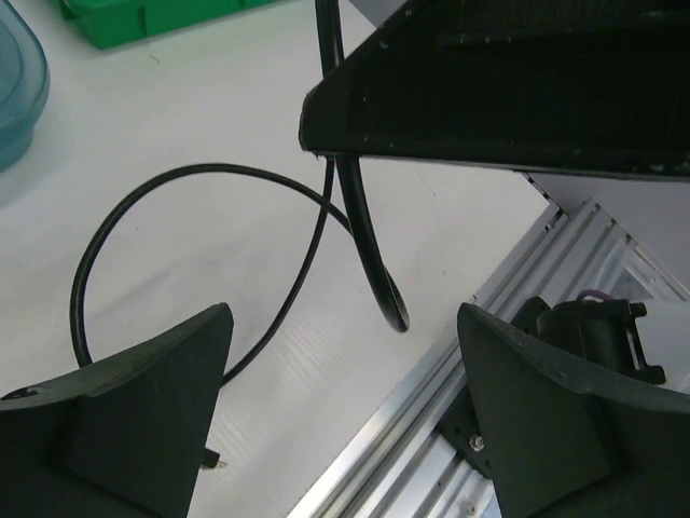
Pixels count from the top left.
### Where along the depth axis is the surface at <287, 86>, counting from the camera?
479 millimeters

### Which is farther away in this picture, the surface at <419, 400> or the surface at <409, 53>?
the surface at <419, 400>

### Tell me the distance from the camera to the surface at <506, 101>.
71 millimeters

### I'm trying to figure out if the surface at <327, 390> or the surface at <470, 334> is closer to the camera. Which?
the surface at <470, 334>

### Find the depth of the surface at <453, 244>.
463 millimeters

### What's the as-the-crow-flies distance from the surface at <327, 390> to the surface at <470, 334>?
248 millimeters

